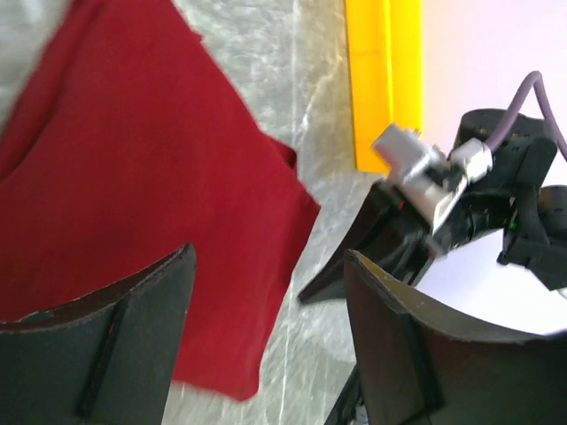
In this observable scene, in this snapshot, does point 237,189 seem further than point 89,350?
Yes

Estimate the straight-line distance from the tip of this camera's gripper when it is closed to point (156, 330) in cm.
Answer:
5.8

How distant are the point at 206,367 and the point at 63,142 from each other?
6.42 inches

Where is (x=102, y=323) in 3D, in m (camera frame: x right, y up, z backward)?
(-0.039, -0.024, -0.074)

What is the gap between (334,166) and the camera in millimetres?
485

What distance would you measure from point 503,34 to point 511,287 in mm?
491

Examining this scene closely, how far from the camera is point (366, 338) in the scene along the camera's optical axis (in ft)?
0.351

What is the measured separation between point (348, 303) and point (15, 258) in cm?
14.3

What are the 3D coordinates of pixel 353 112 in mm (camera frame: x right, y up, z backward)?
(109, 157, -527)

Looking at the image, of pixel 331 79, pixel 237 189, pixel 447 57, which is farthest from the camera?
pixel 447 57

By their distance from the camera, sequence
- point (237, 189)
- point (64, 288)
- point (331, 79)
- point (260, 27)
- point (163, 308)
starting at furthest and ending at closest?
1. point (331, 79)
2. point (260, 27)
3. point (237, 189)
4. point (64, 288)
5. point (163, 308)

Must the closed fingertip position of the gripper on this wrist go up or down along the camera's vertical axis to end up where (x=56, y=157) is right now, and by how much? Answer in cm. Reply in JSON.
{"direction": "up", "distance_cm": 4.5}

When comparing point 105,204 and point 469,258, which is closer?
point 105,204

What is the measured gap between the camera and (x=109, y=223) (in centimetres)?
18.4

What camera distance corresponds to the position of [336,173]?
0.493m

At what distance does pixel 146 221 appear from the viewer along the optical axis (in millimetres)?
202

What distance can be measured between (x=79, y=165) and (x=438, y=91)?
0.685 metres

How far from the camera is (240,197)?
0.267 m

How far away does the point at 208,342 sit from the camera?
9.18 inches

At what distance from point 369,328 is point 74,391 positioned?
76 mm

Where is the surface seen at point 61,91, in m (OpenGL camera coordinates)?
(-0.104, 0.058, -0.161)

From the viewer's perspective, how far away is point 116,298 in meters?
0.088

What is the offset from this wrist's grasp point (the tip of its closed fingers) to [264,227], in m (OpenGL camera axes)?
(-0.009, 0.006, -0.149)

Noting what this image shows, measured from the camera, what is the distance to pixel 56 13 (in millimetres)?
173

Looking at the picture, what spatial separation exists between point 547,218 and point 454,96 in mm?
461

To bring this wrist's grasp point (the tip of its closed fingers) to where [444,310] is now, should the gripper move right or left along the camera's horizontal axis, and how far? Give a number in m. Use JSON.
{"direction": "right", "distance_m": 0.046}

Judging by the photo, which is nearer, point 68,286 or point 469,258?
point 68,286
